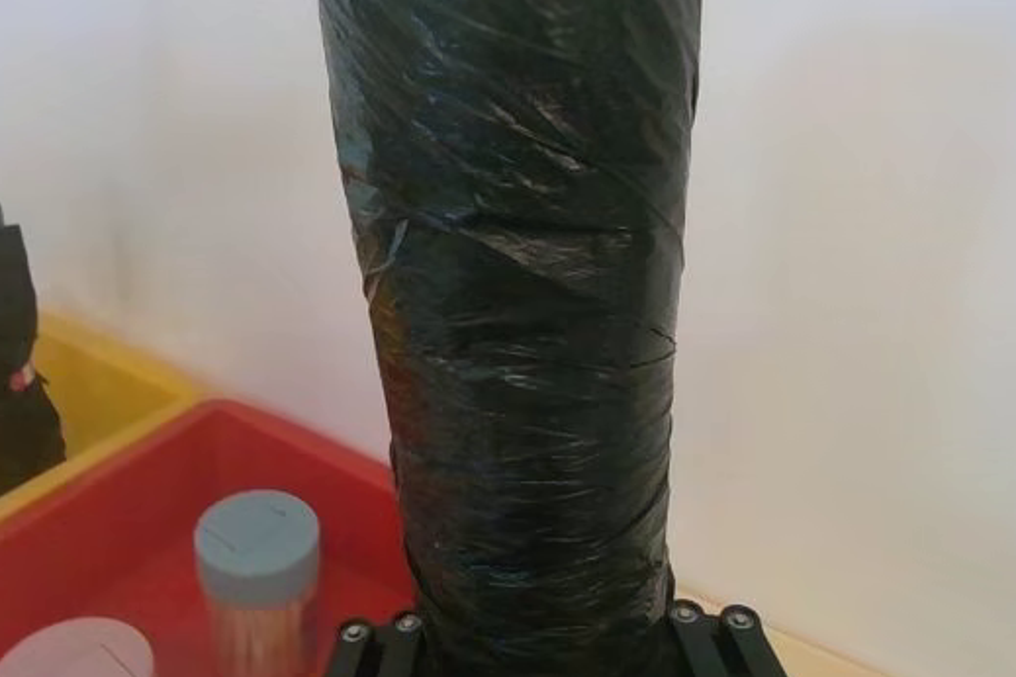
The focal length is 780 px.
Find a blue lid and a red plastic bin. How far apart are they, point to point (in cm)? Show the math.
Blue lid: pixel (255, 537), depth ≈ 31.4 cm
Red plastic bin: pixel (102, 548), depth ≈ 36.3 cm
Gap in the image plane ≈ 9.0 cm
Depth gap = 36.3 - 31.4 = 4.9 cm
Total distance = √(gap in the image plane² + depth gap²) = √(9.0² + 4.9²) = 10.2 cm
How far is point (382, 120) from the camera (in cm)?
8.8
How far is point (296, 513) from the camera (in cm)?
32.8
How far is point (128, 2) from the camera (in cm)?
34.8
